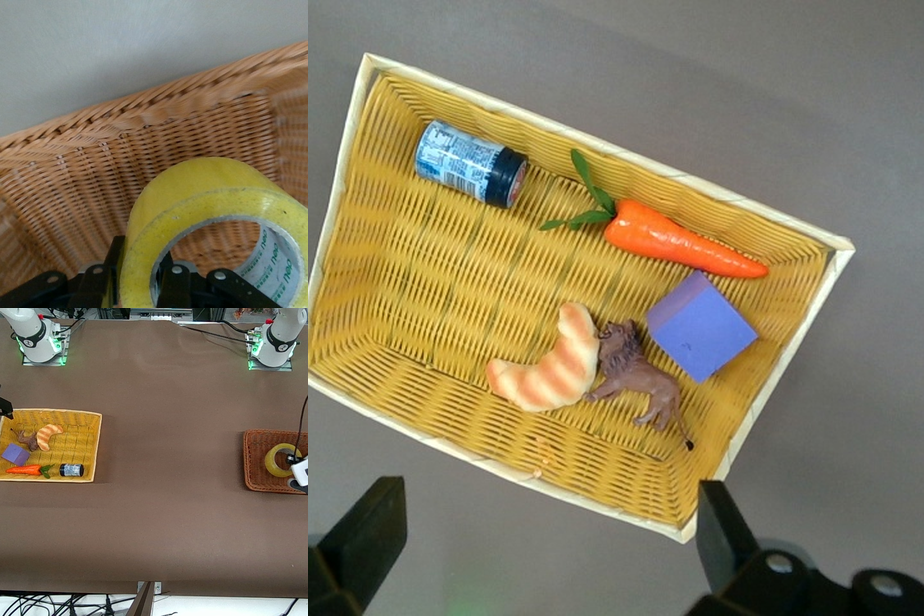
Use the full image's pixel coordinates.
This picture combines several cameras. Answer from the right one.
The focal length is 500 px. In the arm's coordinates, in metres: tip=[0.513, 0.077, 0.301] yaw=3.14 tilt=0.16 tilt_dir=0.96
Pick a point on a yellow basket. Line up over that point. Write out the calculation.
Yellow basket: at (343, 230)
Where the gripper would land: (603, 296)
Offset right in the image ≈ -0.212 m
Offset up in the image ≈ 0.065 m
Image right, in the arm's axes = (cos(yaw), sin(yaw)) = (cos(3.14), sin(3.14)) = (-1.000, 0.002)
Image up, in the arm's axes = (-sin(yaw), cos(yaw)) = (-0.002, -1.000)
Move = offset right × image right + offset up × image up = -0.212 × (-1.000, 0.002) + 0.065 × (-0.002, -1.000) = (0.212, -0.065) m
New position = tip + move = (0.513, 0.077) + (0.212, -0.065) = (0.725, 0.012) m
Distance to move = √(0.212² + (-0.065)²) = 0.222 m
Lined up before the move (within 0.02 m)? 0.222 ≥ 0.02, so no
